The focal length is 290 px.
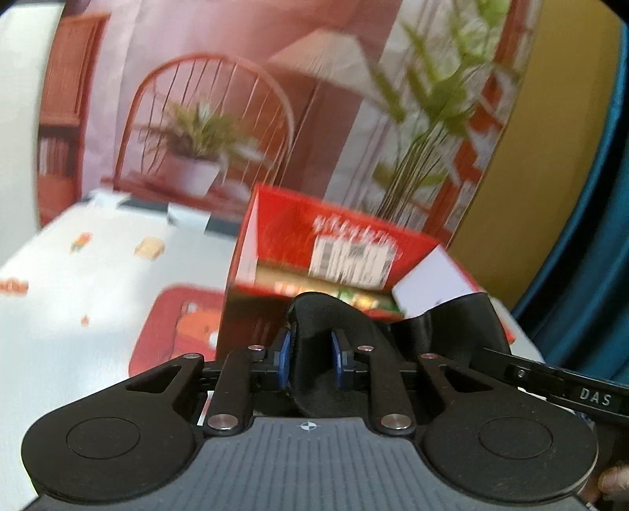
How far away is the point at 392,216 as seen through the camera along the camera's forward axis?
0.736 meters

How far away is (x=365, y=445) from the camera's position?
53 mm

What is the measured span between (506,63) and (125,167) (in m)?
1.023

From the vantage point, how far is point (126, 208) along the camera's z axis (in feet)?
1.555

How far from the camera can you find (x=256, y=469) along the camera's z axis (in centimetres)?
4.6

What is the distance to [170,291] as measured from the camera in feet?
1.127

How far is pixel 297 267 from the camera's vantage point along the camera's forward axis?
1.482 ft

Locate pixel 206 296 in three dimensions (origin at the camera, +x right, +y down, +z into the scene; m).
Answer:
(-0.132, 0.040, 0.364)

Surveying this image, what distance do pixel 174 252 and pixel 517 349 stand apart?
2.251 ft

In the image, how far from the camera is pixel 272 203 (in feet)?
1.305

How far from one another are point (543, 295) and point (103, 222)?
1042 mm

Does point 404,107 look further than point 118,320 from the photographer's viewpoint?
Yes

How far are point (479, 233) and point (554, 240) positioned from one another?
0.798ft

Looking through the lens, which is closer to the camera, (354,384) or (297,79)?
(354,384)

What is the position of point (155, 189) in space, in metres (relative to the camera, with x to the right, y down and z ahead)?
(-0.379, -0.188, 0.643)

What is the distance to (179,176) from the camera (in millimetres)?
633

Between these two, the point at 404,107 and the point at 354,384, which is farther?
the point at 404,107
